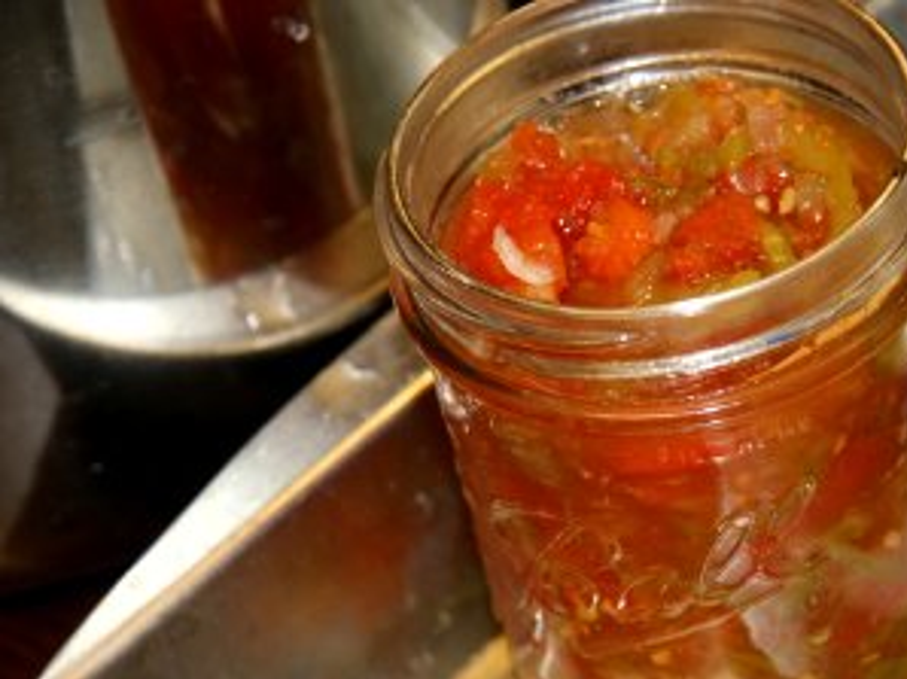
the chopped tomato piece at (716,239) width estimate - 0.4 inches
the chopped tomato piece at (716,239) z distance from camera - 19.0 inches
